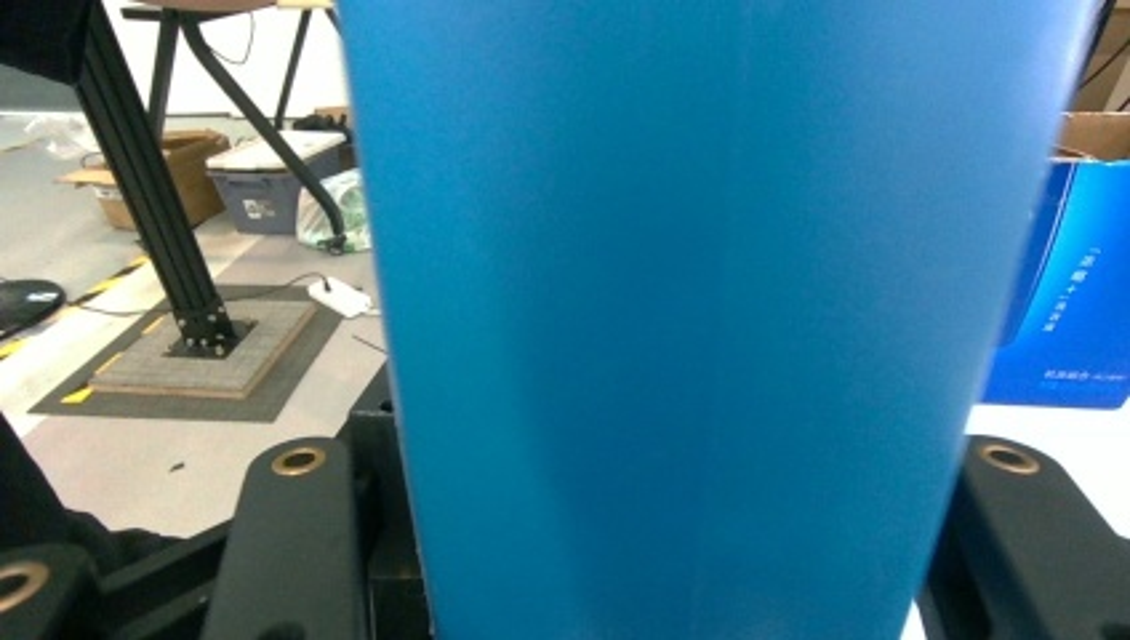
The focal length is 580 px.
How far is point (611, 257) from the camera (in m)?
0.05
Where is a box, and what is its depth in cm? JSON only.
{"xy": [1062, 361], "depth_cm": 35.5}
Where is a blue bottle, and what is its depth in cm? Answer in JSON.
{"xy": [704, 190], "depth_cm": 4.6}
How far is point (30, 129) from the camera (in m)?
3.71
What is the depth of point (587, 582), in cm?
6.5
